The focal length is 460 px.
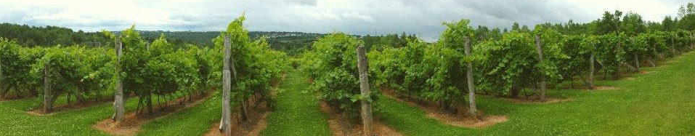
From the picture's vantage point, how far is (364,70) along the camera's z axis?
1454 cm

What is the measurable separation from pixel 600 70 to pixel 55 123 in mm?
33640

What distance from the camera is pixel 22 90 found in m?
26.8

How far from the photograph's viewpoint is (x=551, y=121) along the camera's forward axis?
50.5ft

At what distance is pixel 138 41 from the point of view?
17.8 metres

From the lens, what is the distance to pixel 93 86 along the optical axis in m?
24.0

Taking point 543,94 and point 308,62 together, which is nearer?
point 543,94

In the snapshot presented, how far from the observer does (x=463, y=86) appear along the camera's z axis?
60.0ft

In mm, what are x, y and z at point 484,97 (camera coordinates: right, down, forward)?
(6883, 1501, 23127)

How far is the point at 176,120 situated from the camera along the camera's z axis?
18521 millimetres

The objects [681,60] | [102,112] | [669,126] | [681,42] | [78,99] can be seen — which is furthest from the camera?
[681,42]

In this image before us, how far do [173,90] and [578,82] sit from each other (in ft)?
77.2

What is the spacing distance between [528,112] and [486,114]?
158 centimetres

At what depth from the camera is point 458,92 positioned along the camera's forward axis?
17.6 m

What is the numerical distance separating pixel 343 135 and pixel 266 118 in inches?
175

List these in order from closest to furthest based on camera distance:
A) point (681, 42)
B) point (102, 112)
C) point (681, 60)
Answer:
point (102, 112), point (681, 60), point (681, 42)

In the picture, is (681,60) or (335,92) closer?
(335,92)

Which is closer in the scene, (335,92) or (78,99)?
(335,92)

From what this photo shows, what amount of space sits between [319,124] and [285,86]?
18.9 meters

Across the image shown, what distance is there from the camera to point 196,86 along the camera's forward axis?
2156cm

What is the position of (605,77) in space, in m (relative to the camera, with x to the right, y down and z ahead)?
(16.71, 0.61, 29.75)

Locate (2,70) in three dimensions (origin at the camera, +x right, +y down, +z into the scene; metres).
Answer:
(-19.30, 0.12, 25.66)

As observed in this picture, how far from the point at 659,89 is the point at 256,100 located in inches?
753
